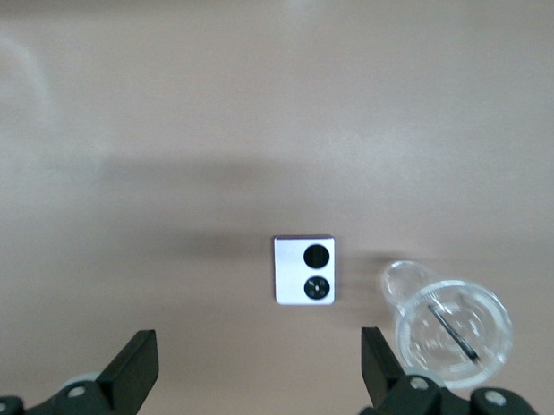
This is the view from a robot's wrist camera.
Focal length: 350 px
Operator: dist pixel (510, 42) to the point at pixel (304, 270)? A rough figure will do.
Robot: About 361 mm.
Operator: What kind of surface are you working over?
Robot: It is a plain, smooth beige-grey surface with soft shadows and faint reflections.
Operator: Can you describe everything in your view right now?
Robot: A small pale object with two dark circles lies near the middle of a mostly empty beige-grey surface. To its right is a clear, round, see-through item with a thin dark stick-like shape visible in it. Your two black gripper fingers reach in from the bottom edge.
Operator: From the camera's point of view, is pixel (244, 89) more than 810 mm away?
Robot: Nope.
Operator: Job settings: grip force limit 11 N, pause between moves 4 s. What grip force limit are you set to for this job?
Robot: 11 N
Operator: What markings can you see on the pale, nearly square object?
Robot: It has two black circles on its face, one above the other.
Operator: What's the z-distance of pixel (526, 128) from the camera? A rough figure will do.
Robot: About 402 mm.
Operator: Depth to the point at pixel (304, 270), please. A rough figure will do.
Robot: About 433 mm.
